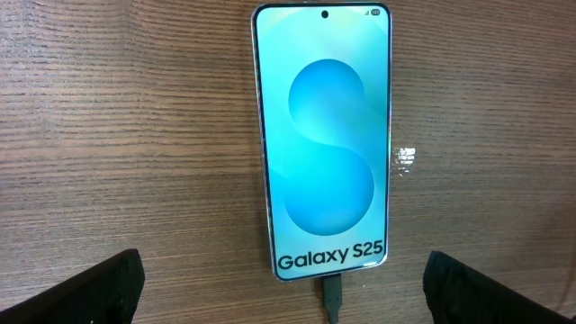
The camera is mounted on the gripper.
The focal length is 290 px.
### Is the phone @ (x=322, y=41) sitting left or right of the fingertips? Return JSON.
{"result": "right"}

### Distance from the jaw tips to the phone along the approach axis (mm)? Return JSON.
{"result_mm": 82}

### Homework: in the wrist camera image, how far above or below the gripper axis is the phone (mm)? Return JSON. Use signs: + is up.
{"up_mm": 63}

